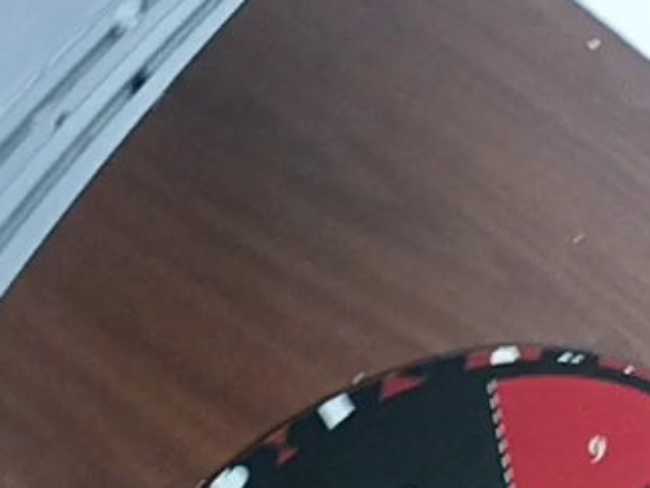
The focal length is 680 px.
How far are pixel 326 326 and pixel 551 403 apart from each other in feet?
0.413

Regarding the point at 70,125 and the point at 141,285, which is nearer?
the point at 141,285

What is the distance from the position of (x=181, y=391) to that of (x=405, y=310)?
0.113 m

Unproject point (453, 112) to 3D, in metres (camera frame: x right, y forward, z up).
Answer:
(0.073, 0.379, 0.074)

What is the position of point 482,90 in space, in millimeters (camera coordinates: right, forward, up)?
(94, 392, 91)

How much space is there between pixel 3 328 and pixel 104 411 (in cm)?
5.5

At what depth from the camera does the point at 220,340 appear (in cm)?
29.4

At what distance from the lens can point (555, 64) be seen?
0.423 m

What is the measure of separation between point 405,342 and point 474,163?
0.113m

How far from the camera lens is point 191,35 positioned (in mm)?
341

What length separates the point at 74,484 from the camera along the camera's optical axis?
25.4 cm

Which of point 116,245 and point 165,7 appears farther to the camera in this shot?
point 165,7

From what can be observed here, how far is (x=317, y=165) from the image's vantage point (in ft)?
1.109

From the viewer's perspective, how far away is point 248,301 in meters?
0.304

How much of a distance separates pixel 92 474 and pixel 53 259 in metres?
0.092

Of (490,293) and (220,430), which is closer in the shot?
(220,430)

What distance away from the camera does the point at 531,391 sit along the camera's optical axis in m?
0.333

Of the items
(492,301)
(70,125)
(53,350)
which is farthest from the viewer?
(492,301)

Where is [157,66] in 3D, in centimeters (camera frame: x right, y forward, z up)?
(-8.6, 33.2, 8.9)

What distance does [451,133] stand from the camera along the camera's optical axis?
37.3 centimetres

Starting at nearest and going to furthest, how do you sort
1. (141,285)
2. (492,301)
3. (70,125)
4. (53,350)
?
(53,350)
(141,285)
(70,125)
(492,301)

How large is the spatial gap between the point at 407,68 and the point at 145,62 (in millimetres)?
147

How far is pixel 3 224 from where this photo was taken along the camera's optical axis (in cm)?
28.1
